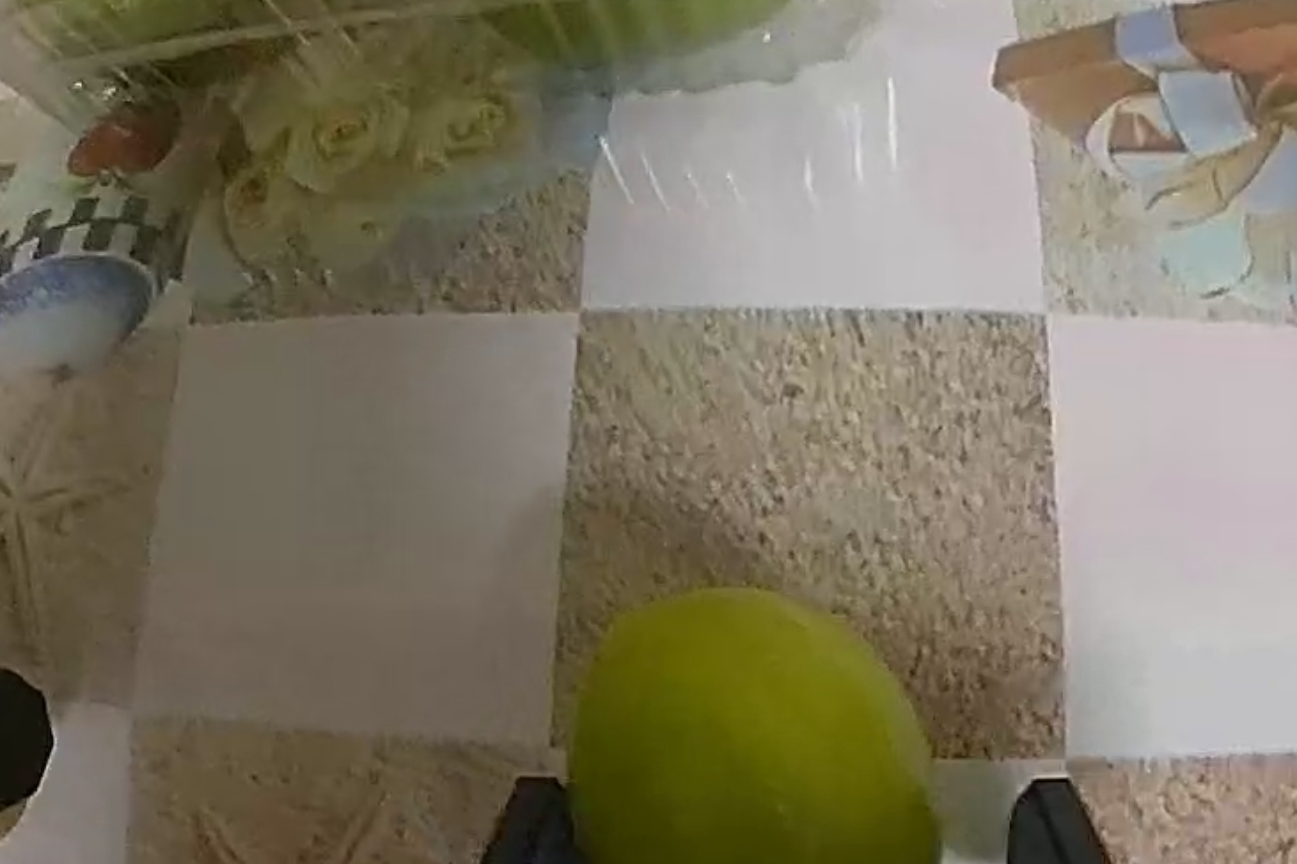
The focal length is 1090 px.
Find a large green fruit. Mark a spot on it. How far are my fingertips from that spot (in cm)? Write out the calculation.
Where the fingertips would meet: pixel (794, 828), depth ~ 12.9 cm
Large green fruit: pixel (754, 825), depth ~ 10.0 cm
Forward = object depth - fingertip depth = 10.0 - 12.9 = -2.9 cm
Right of the fingertips ~ -0.4 cm
Down from the fingertips ~ -0.8 cm
Straight-line distance = sqrt(forward**2 + right**2 + down**2) = sqrt((-2.9)**2 + (-0.4)**2 + (-0.8)**2) = 3.0 cm
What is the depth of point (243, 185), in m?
0.163
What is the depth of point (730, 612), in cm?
11.1
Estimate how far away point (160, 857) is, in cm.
13.6
